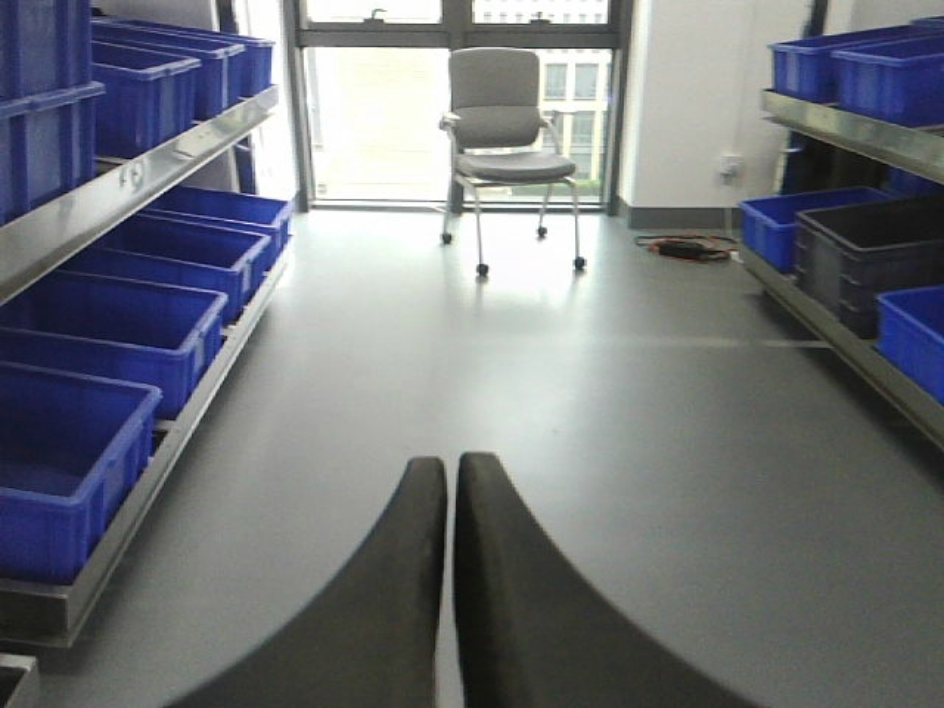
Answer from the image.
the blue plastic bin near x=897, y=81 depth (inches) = 69.8
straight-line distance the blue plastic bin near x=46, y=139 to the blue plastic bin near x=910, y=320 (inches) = 70.0
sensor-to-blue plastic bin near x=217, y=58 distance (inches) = 70.6
